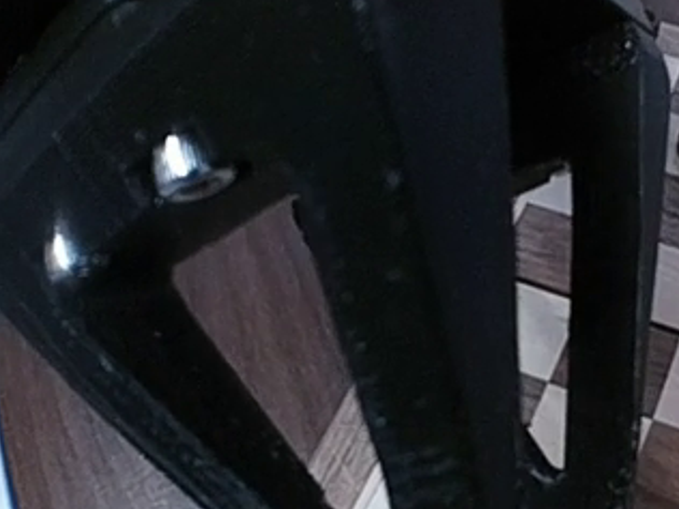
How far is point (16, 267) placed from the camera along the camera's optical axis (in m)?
0.077

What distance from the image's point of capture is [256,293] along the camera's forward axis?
26.6 centimetres

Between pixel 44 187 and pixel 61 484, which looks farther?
pixel 61 484

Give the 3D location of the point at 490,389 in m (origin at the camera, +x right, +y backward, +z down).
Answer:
(0.013, -0.059, 0.011)

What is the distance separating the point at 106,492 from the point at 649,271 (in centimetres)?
20.1

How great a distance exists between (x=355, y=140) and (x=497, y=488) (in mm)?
33

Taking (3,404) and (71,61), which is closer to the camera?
(71,61)

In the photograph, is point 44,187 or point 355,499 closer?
point 44,187

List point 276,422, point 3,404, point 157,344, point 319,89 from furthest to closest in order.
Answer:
point 3,404 > point 276,422 > point 157,344 > point 319,89

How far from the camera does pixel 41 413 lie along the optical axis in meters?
0.259

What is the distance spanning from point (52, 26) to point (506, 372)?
0.182 ft

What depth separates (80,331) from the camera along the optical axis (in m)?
0.076

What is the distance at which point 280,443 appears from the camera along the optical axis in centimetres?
8.1

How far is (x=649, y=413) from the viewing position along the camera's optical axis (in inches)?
7.08

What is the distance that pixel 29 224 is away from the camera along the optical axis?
0.073m

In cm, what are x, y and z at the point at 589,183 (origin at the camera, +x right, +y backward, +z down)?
(3.4, -9.7, -1.0)

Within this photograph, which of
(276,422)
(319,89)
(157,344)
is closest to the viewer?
(319,89)

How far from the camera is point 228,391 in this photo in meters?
0.081

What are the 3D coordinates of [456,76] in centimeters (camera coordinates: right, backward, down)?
(0.8, -5.3, -1.3)

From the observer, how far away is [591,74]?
96 mm

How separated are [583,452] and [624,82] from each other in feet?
0.176

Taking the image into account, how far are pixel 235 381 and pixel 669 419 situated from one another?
14.0cm
